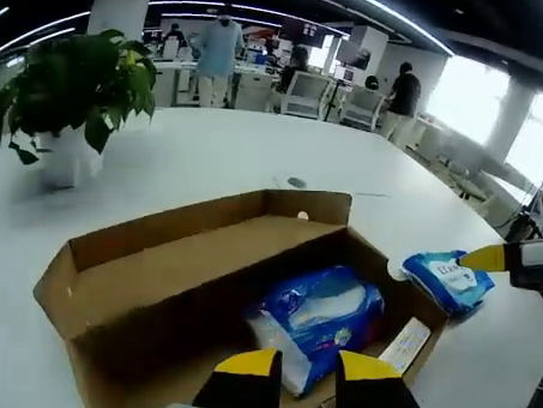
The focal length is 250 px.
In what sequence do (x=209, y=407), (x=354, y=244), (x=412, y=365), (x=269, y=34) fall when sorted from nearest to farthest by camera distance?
(x=209, y=407)
(x=412, y=365)
(x=354, y=244)
(x=269, y=34)

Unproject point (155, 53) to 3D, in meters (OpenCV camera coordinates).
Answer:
(-2.459, -3.097, 4.095)

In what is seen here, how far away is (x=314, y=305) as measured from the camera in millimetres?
215

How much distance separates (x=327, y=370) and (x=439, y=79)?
18.212ft

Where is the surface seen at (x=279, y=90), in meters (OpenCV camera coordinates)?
(0.057, -1.263, 2.616)

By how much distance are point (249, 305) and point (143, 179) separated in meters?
0.34

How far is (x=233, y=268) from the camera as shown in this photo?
0.654 ft

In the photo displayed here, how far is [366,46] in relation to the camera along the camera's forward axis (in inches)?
180.44

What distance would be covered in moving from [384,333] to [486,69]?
520.3 centimetres

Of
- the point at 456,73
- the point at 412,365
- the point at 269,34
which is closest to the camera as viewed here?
the point at 412,365

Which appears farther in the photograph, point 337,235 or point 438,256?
point 438,256

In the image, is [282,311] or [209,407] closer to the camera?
[209,407]

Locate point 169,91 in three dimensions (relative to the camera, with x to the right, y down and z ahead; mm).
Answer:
(-1248, -1354, 2647)

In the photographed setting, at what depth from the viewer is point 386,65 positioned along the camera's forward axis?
482.0 cm

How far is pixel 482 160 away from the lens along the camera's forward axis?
3.12 metres

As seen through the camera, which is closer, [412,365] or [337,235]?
[412,365]

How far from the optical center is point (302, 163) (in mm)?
628

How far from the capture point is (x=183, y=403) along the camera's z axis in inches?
6.28

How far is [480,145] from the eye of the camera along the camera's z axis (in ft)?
10.37

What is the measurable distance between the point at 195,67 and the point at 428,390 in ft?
9.66

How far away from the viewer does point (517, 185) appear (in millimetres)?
2555

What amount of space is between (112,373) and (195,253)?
0.15 m

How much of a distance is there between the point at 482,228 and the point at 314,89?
2.32m
